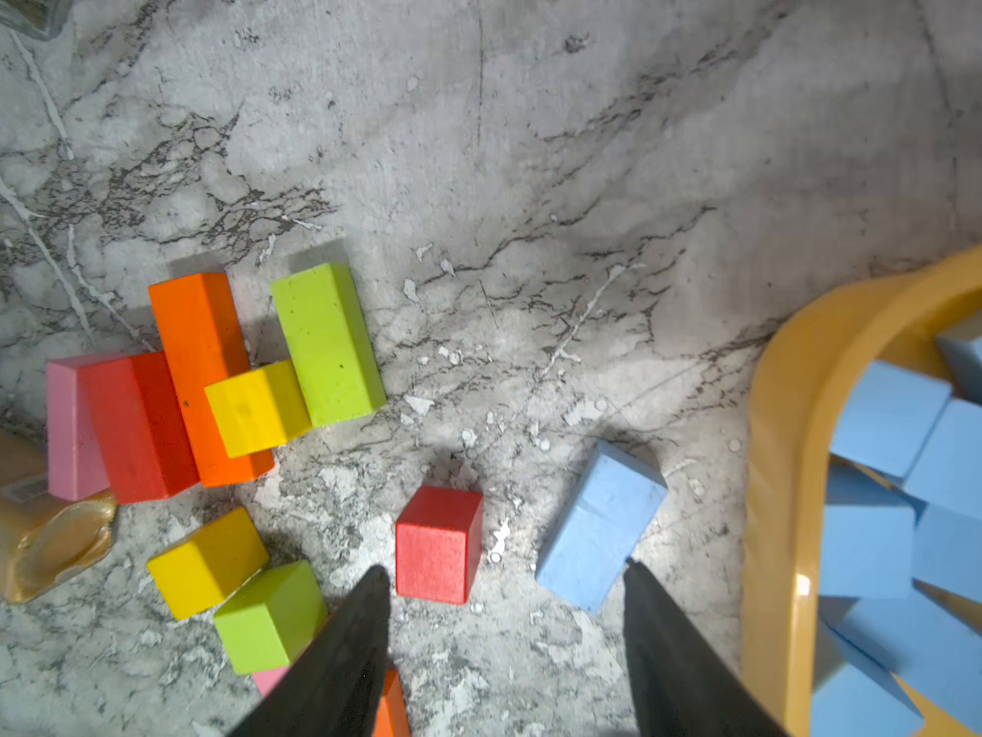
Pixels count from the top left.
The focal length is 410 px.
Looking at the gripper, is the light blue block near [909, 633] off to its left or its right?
right

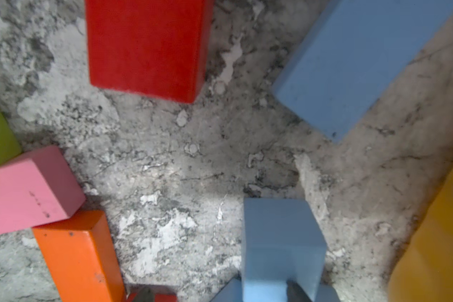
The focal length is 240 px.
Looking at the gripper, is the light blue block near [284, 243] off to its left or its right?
right

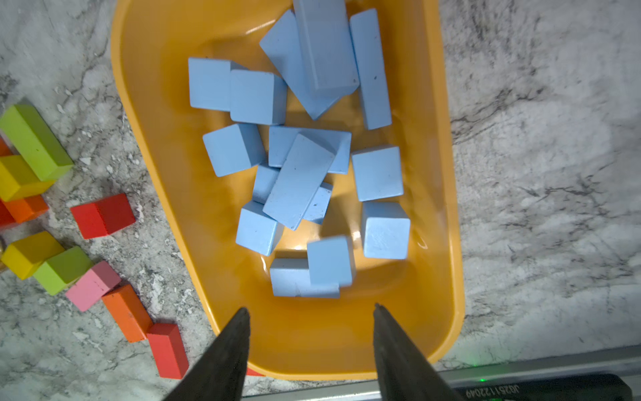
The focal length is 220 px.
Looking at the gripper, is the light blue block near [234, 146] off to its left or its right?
left

